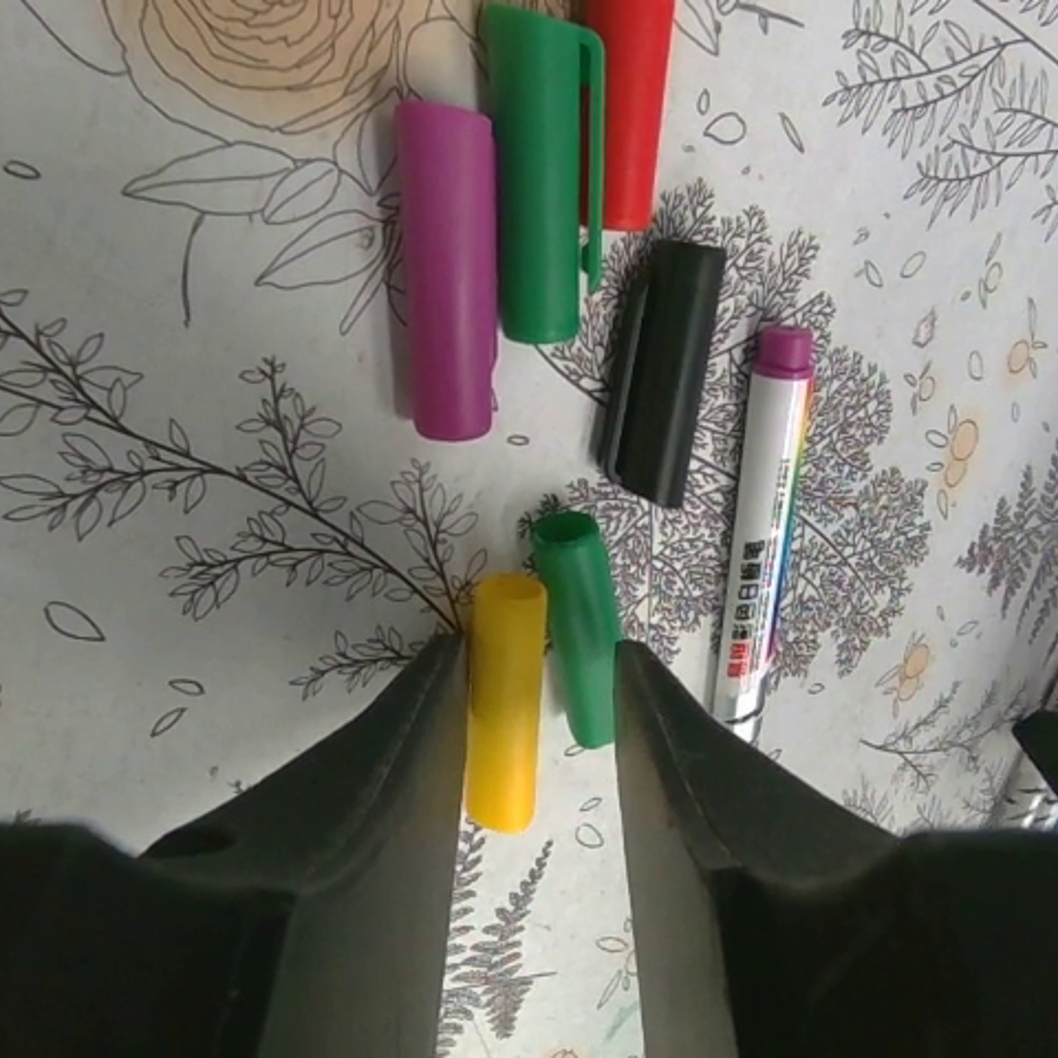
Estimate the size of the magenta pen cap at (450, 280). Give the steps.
Real span ≈ 4.1 cm
Edges: (443, 105), (458, 439)
Apparent span = √((458 - 443)² + (439 - 105)²) = 334 px
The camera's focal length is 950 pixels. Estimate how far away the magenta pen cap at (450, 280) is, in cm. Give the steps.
Depth = focal length · real span / apparent span = 950 · 4.1 / 334 = 11.7 cm
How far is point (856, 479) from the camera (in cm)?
20.1
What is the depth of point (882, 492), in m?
0.208
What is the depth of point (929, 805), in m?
0.282
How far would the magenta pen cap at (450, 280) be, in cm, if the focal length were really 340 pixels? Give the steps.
Depth = focal length · real span / apparent span = 340 · 4.1 / 334 = 4.2 cm
